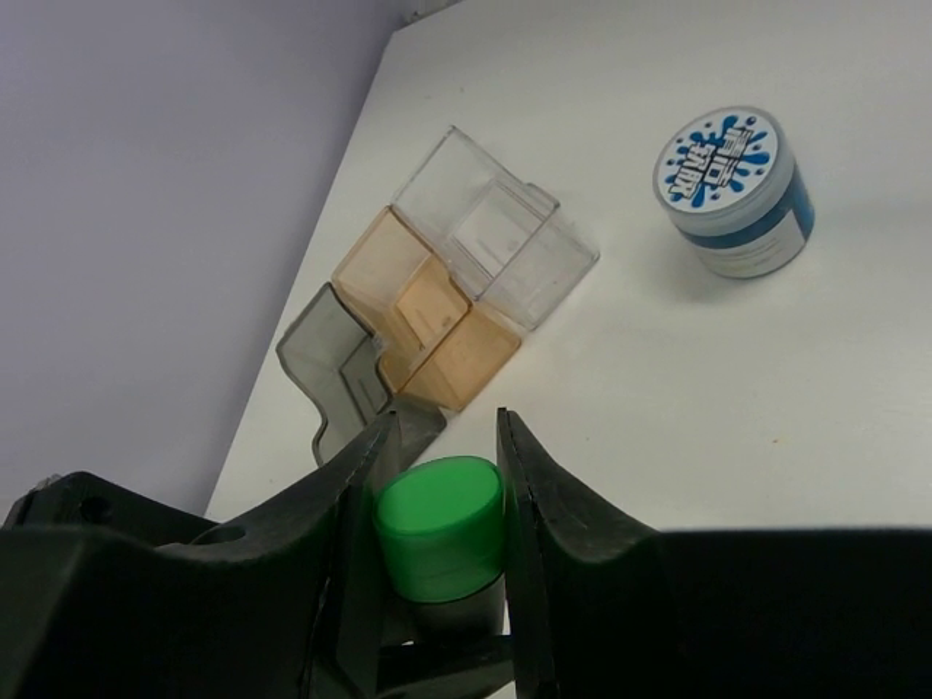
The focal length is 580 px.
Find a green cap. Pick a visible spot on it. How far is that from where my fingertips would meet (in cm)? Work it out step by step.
Where the fingertips would meet: pixel (448, 428), depth ≈ 14.9 cm
Green cap: pixel (440, 527), depth ≈ 11.0 cm
Forward = object depth − fingertip depth = 11.0 − 14.9 = -3.9 cm
Right of the fingertips ≈ 0.0 cm
Down from the fingertips ≈ 1.4 cm
Total distance = √(forward² + right² + down²) = √((-3.9)² + 0.0² + 1.4²) = 4.1 cm
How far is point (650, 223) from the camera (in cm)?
38.0
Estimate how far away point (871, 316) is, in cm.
27.8
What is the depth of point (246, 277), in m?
0.646
